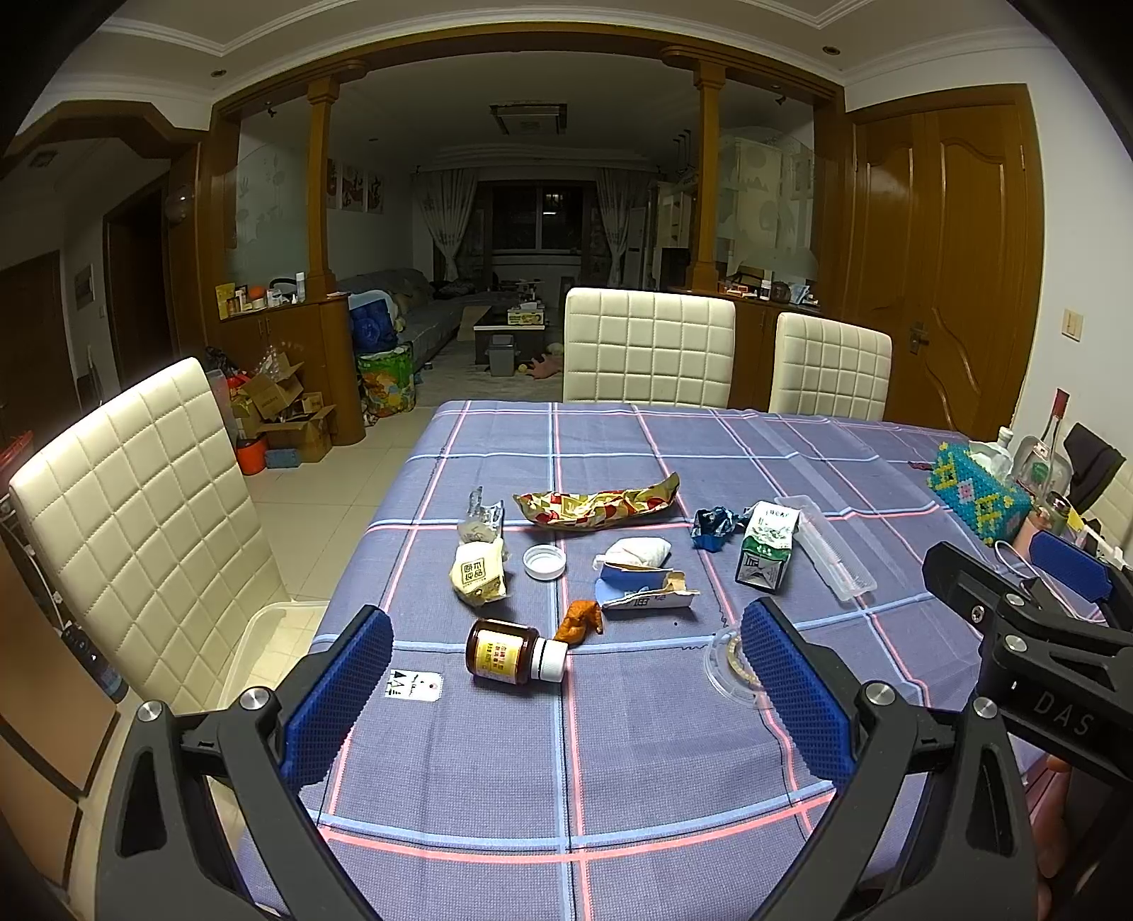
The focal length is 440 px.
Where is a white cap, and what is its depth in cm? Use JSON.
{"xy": [544, 562], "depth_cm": 41.4}
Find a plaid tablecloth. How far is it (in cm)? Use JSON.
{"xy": [638, 744], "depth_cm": 25.6}
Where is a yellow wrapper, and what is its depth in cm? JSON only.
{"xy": [479, 572], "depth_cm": 36.1}
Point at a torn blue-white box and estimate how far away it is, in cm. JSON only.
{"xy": [641, 589], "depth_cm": 36.2}
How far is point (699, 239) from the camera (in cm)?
192.1
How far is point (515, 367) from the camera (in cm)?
351.3
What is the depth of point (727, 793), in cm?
21.7
